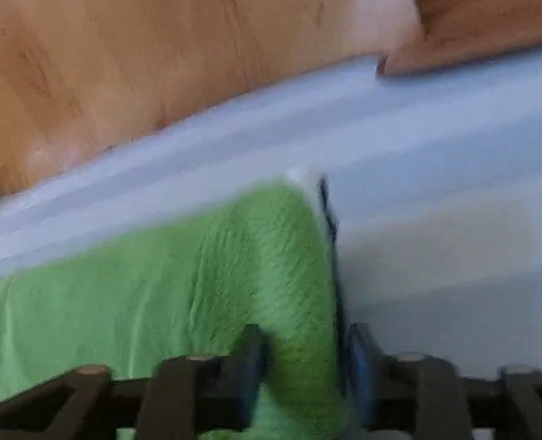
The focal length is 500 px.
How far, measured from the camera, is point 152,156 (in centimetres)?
53.0

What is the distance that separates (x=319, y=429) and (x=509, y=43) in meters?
0.35

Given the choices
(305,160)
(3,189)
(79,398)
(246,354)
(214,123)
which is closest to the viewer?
(79,398)

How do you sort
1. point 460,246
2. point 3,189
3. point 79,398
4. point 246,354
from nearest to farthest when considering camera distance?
point 79,398 < point 246,354 < point 460,246 < point 3,189

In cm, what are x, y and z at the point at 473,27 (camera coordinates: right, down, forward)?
(17.2, -16.7, 38.5)

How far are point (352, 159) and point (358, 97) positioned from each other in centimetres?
11.2

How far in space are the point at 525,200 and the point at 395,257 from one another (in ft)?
0.22

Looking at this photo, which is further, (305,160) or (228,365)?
(305,160)

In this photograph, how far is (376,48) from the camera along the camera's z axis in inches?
16.98

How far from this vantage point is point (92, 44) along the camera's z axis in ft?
1.68

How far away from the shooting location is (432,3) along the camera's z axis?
392 millimetres

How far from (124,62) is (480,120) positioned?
0.39 meters

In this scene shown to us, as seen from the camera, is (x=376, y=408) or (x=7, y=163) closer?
(x=376, y=408)

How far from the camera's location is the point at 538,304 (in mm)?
162

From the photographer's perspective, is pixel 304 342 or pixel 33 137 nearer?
pixel 304 342

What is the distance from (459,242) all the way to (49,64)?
20.22 inches

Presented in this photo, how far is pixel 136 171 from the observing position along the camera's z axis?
1.675ft

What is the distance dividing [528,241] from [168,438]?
17.4cm

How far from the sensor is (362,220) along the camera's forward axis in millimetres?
259

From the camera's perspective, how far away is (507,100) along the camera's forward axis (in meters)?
0.30

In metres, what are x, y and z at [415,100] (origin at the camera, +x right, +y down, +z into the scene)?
(0.107, -0.090, 0.360)

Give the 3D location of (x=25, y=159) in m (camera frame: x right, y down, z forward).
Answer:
(-0.336, -0.082, 0.626)

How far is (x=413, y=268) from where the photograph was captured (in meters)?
0.21
